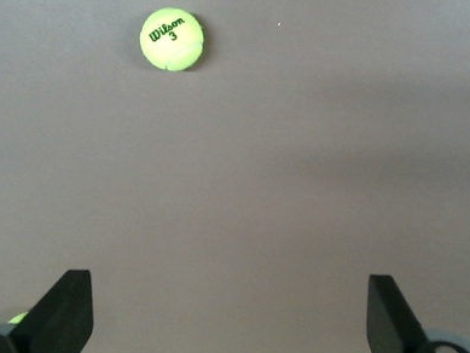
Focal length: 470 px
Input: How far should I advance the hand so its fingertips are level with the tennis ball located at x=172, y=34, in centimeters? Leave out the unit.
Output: 34.1
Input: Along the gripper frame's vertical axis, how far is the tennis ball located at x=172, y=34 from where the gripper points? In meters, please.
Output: 0.127 up
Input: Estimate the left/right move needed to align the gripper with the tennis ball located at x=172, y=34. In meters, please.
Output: 0.083 left
